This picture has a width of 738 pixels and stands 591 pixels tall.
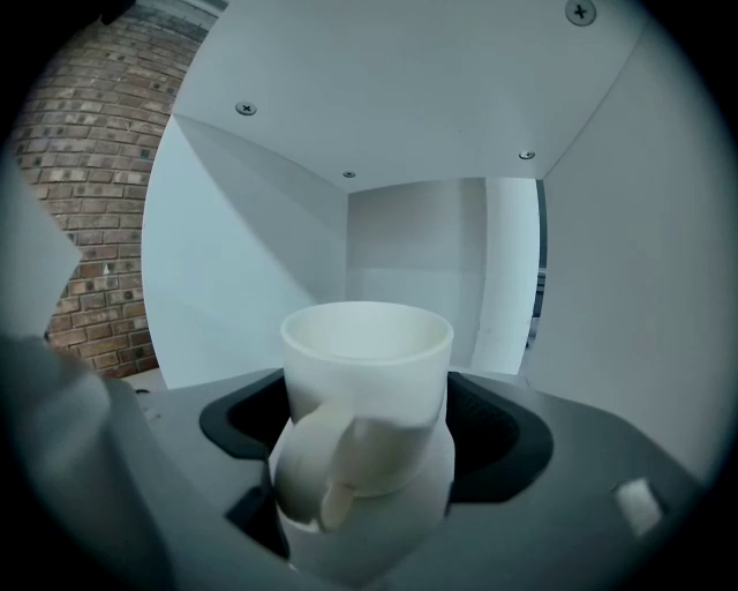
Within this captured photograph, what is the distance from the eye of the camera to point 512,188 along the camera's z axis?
0.20 m

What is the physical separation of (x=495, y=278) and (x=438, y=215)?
0.14 meters

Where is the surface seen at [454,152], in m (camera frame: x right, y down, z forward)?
(0.085, -0.140, 0.137)

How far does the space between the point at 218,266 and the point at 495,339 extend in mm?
358

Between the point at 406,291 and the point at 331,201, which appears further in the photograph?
the point at 406,291

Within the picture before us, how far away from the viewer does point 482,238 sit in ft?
0.80

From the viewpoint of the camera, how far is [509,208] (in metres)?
0.21

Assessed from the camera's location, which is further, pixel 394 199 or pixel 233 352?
pixel 394 199

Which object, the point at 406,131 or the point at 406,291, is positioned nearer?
the point at 406,131

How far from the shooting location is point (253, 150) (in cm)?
10.4

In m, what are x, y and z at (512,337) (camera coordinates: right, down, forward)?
(0.225, 0.072, 0.225)

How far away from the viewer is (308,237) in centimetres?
17.4

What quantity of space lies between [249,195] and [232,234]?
0.04 meters

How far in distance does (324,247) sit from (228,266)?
10.7 centimetres

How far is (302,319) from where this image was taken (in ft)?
0.33

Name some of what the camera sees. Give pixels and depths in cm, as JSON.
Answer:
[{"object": "white mug", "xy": [366, 381], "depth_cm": 6.3}]

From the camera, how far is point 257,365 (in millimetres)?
133

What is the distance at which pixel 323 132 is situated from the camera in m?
0.11
